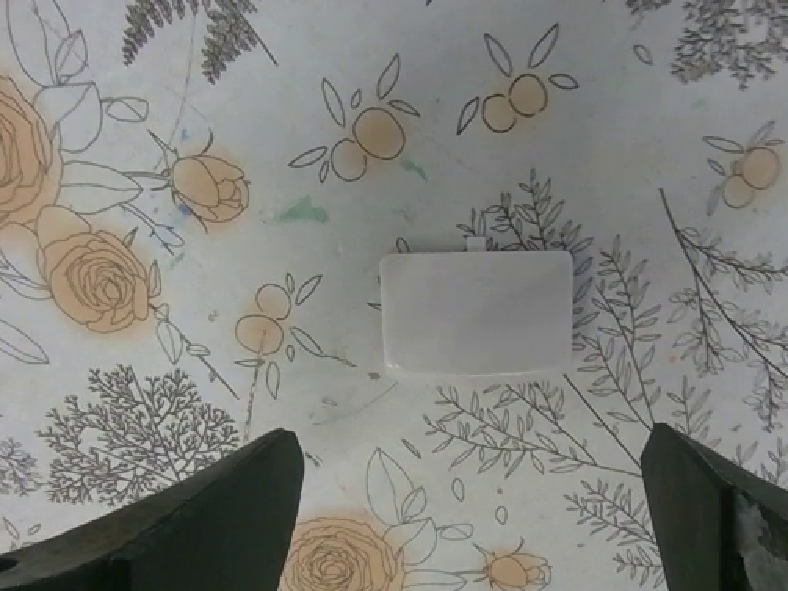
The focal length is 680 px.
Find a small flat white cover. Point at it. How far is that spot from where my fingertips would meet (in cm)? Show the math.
Where the fingertips would meet: at (471, 442), depth ≈ 14.9 cm
Small flat white cover: at (475, 311), depth ≈ 17.3 cm
Forward = object depth - fingertip depth = 17.3 - 14.9 = 2.4 cm
Right of the fingertips ≈ 0.1 cm
Down from the fingertips ≈ -3.0 cm
Distance = √(forward² + right² + down²) = √(2.4² + 0.1² + (-3.0)²) = 3.8 cm
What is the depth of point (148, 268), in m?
0.173
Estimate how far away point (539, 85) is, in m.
0.160
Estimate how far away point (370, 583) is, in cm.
20.9
